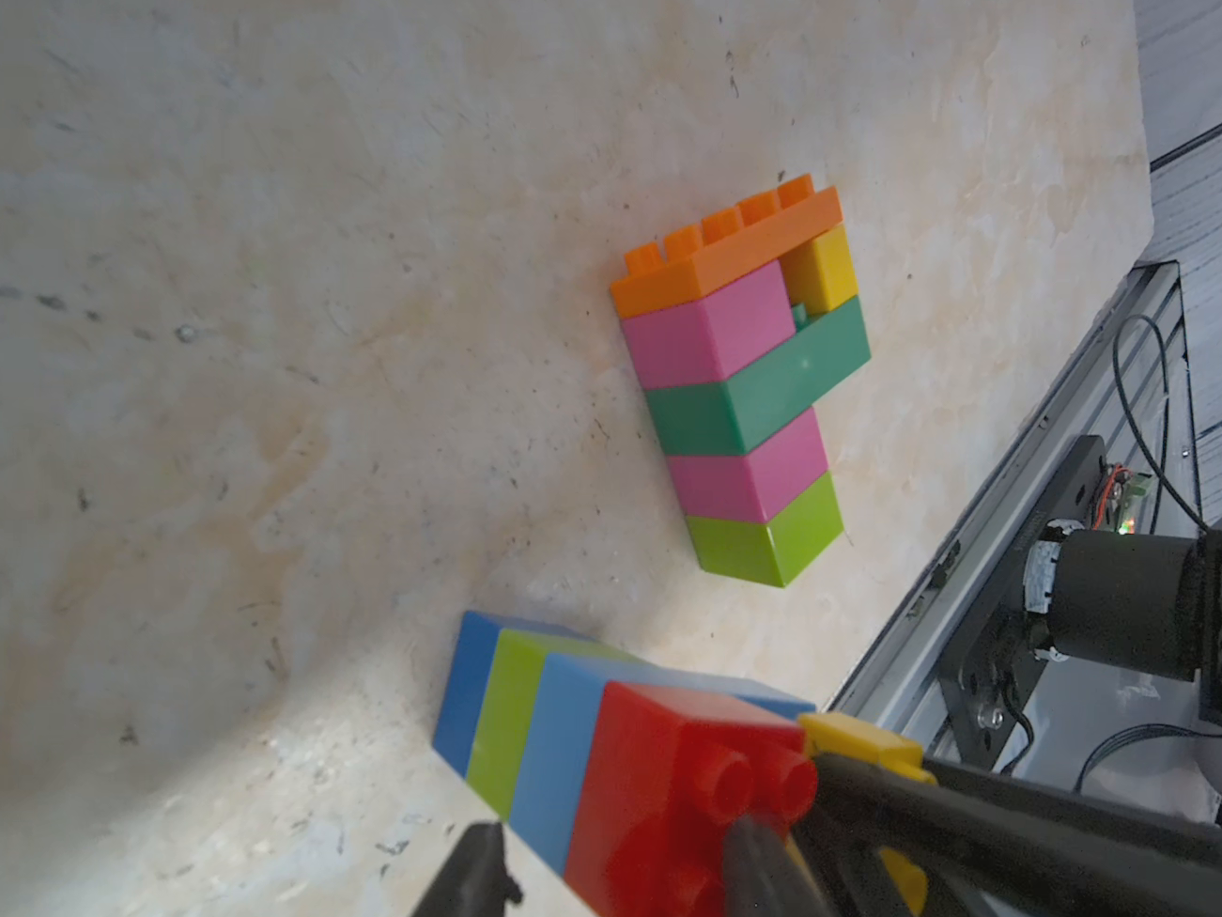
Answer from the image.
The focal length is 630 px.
max dimension of the long orange brick ... 2.5 inches
the long orange brick camera range ... 5.6 inches
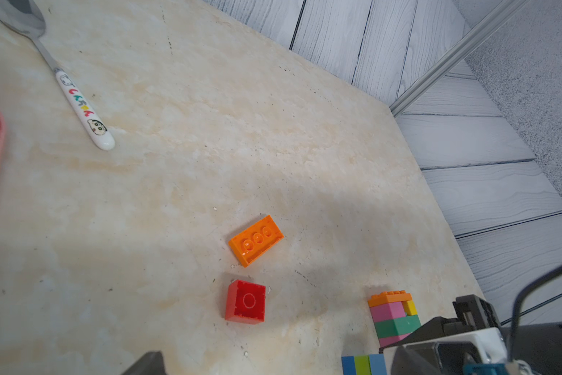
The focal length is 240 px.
the orange brick near (254, 241) camera range ... 10.5 inches
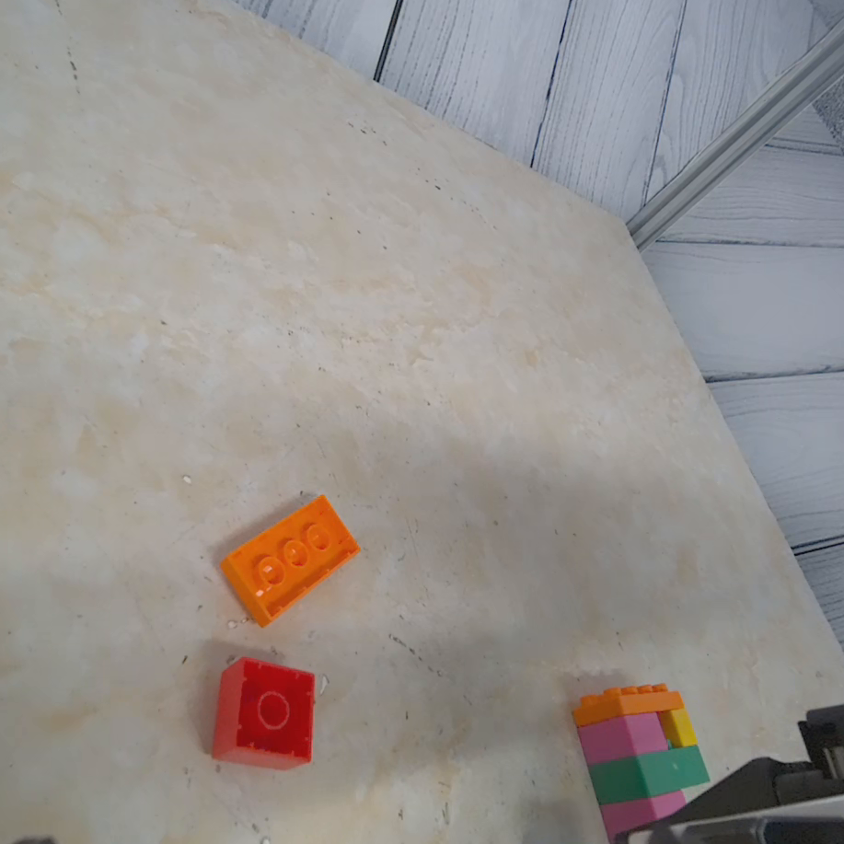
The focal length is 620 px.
the orange brick near (276, 568) camera range ... 10.5 inches
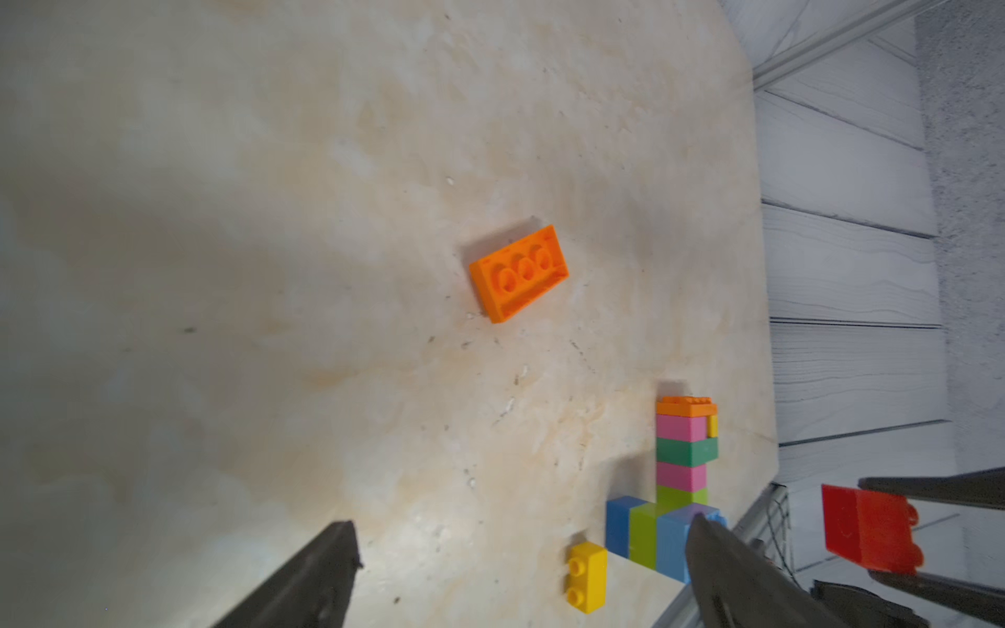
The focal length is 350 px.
the small red lego brick near (870, 519) camera range ... 6.2 inches
